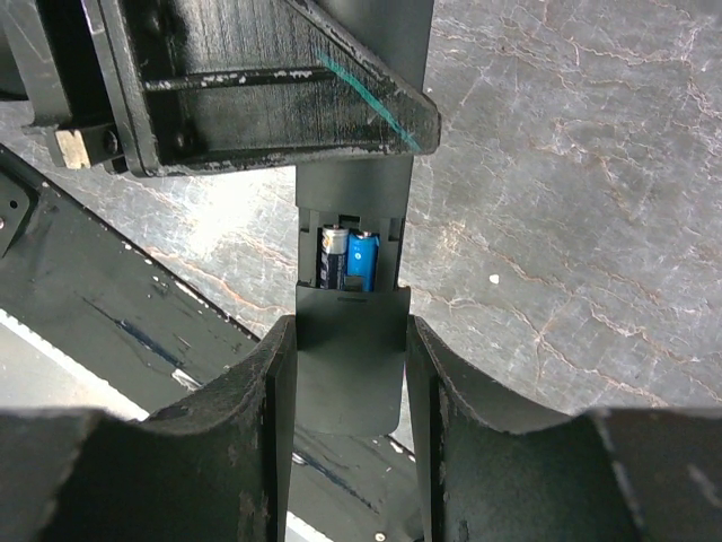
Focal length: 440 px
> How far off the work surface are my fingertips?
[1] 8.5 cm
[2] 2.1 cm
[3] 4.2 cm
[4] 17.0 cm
[4]
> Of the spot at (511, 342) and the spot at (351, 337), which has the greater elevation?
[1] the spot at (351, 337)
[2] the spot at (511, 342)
[1]
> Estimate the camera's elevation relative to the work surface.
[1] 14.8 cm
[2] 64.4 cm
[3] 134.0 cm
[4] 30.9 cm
[4]
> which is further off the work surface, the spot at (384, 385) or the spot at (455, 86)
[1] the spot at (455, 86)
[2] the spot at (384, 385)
[2]
